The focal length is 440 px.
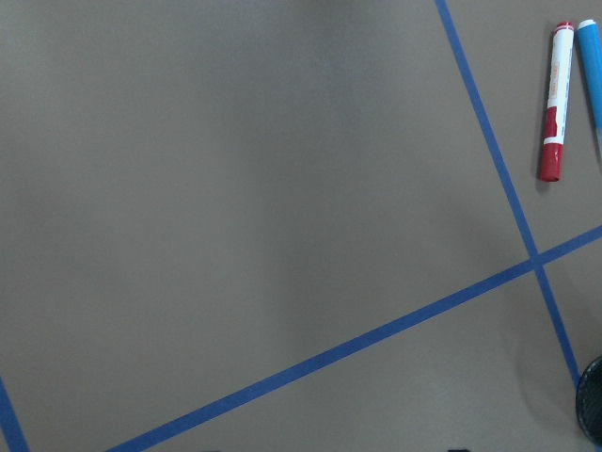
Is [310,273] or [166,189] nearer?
[166,189]

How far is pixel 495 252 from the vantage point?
0.362m

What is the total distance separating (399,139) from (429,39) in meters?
0.091

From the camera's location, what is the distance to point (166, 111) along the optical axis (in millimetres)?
304

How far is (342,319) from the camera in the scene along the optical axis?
326 mm

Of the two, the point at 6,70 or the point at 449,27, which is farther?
the point at 449,27

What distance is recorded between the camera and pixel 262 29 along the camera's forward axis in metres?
0.325

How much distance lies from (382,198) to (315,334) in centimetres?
11.6

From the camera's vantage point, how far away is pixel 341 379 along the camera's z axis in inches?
12.72

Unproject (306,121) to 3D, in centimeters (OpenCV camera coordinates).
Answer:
(0.4, -8.0, 32.9)

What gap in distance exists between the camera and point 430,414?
13.33 inches

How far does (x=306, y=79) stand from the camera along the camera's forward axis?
0.331 m

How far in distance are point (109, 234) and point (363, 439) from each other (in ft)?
0.766

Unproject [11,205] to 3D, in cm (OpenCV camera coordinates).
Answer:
(-18.4, -1.4, 27.7)

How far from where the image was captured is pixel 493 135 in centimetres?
36.9

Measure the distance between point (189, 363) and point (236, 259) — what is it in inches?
3.05

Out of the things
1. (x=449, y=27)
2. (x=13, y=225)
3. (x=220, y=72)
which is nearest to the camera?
(x=13, y=225)

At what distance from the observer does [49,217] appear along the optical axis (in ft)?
0.926

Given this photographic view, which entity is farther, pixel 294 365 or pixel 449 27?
pixel 449 27

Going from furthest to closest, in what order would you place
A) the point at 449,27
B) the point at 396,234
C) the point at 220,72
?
the point at 449,27, the point at 396,234, the point at 220,72

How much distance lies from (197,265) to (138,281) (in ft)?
0.129

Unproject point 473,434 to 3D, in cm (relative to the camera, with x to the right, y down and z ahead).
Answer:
(13.7, 16.4, 34.6)

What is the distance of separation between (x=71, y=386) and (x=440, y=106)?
33.9 centimetres
